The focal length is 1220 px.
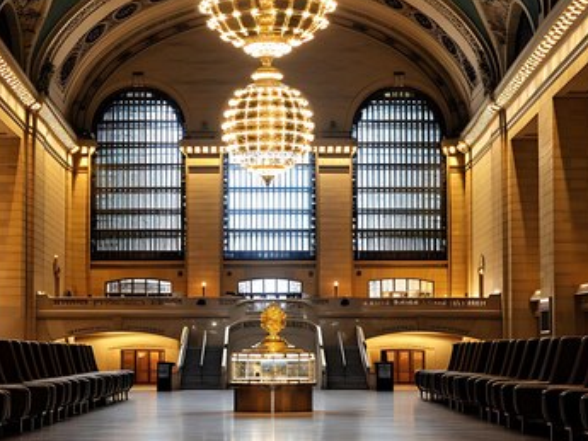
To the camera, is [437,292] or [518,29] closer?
[518,29]

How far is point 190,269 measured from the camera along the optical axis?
38042 millimetres

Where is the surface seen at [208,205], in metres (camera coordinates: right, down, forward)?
(-2.68, -0.48, 38.22)

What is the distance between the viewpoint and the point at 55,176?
113 ft

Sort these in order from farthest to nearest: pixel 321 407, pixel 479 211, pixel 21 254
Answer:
pixel 479 211 → pixel 21 254 → pixel 321 407

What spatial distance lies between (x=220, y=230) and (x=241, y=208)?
1181mm

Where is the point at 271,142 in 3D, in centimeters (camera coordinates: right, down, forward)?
(-34, -121, 1883)

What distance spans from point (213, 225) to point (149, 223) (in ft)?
7.22

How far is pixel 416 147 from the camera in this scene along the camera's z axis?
3906 centimetres

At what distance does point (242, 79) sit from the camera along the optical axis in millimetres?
38070

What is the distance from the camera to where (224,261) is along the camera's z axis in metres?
38.5

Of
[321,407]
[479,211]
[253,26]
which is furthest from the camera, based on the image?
[479,211]

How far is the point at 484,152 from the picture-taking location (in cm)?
3334

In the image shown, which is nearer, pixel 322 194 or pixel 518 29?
pixel 518 29

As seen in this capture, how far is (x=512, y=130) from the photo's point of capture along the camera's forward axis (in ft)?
93.8

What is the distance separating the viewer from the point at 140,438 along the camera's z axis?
11.3m

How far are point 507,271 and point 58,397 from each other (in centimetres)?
1645

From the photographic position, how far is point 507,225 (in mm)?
28654

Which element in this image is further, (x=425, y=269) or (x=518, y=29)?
(x=425, y=269)

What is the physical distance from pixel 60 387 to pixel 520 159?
664 inches

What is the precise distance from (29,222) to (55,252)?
17.2 feet

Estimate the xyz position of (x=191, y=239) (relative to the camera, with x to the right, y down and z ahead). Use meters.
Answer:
(-3.20, 0.59, 38.02)

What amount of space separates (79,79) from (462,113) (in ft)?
38.7
